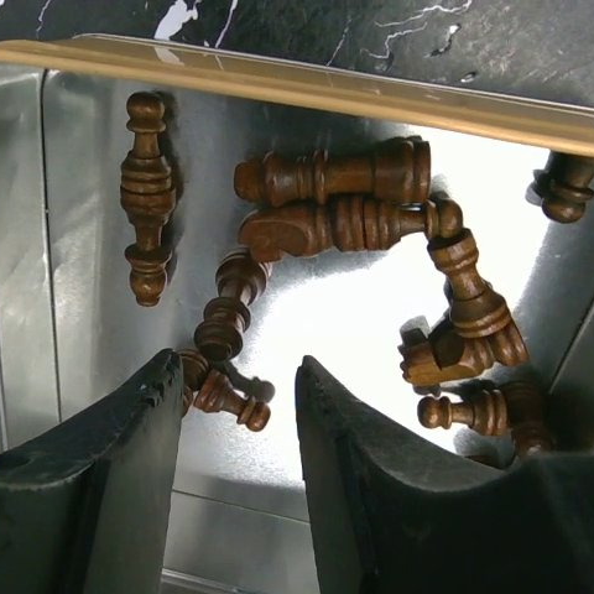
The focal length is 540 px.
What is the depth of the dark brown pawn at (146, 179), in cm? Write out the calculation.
Actual span ≈ 6.7 cm
Endpoints: (140, 93), (156, 302)
Span in the image = sqrt((156 - 140)^2 + (302 - 93)^2) = 210 px
Depth = focal length * actual span / span in the image = 540 * 6.7 / 210 = 17.2 cm
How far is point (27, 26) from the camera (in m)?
0.16
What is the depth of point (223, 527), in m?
0.25
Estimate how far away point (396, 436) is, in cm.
8.8
